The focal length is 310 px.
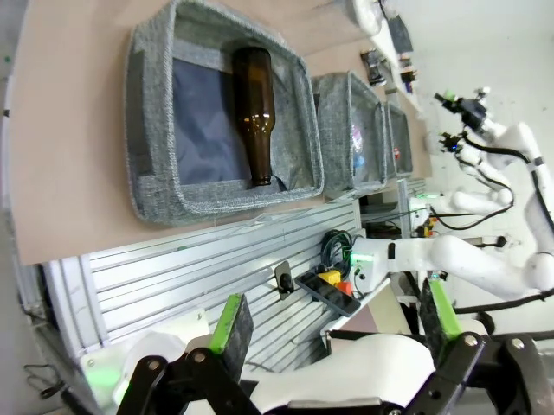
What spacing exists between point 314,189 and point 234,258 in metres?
0.24

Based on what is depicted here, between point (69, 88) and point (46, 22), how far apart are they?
0.08 metres

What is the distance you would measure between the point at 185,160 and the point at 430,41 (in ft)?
11.08

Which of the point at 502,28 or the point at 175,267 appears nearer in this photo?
the point at 175,267

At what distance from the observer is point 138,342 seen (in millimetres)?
415

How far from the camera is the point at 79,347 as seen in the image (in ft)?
1.12

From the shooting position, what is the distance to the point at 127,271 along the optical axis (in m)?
0.42

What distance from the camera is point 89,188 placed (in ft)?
0.85

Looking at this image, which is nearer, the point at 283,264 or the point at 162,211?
the point at 162,211

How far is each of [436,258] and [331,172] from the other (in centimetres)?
54.2

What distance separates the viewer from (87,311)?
36.4 cm

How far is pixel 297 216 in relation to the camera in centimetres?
80.8

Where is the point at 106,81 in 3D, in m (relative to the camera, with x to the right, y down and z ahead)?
(-0.177, -0.135, 0.270)

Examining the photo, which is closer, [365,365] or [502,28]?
[365,365]

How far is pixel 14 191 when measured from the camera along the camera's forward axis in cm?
19.7

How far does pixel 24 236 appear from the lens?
0.668 ft

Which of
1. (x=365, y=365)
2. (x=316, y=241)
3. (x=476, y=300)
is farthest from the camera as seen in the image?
(x=476, y=300)

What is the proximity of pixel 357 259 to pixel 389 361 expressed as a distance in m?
0.76

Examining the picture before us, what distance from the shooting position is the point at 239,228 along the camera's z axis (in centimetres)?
63.3

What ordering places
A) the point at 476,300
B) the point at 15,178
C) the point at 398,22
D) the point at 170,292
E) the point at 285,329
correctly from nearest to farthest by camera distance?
the point at 15,178 < the point at 170,292 < the point at 285,329 < the point at 398,22 < the point at 476,300

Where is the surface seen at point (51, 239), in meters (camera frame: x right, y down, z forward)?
(-0.199, 0.024, 0.225)

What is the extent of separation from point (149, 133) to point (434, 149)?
2.76m

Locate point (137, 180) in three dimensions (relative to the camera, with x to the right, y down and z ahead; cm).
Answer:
(-13.7, -3.1, 28.5)
